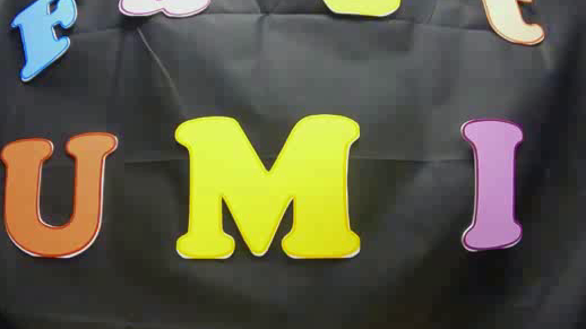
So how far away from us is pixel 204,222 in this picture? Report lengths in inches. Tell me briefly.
That's 24.2 inches.
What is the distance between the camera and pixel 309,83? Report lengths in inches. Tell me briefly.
The depth is 26.5 inches.
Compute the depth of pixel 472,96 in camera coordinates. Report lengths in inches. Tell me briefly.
Somewhere near 26.7 inches.
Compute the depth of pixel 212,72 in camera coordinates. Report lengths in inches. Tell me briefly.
Maybe 26.7 inches.
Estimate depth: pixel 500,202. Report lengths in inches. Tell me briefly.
I'd say 24.7 inches.
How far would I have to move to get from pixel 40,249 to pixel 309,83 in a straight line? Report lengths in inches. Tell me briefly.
I'd say 26.2 inches.
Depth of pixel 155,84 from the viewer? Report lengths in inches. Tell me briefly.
The camera is 26.6 inches from pixel 155,84.
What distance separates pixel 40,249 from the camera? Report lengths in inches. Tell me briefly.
Pixel 40,249 sits about 23.8 inches away.
